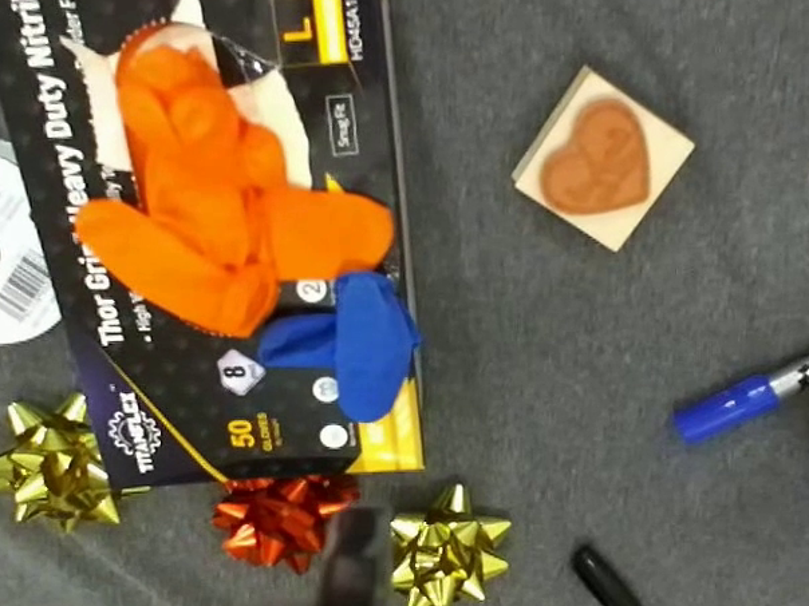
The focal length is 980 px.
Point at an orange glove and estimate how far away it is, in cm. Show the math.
Location: (212, 210)
Edge pixels: (134, 293), (272, 131)
Size in pixels = sqrt((272 - 134)^2 + (293 - 131)^2) = 213 px
Physical size ≈ 7.6 cm
Depth = focal length * physical size / size in pixels = 980 * 7.6 / 213 = 35.0 cm
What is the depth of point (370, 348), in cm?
35.4
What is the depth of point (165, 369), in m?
0.370
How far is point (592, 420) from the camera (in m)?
0.453
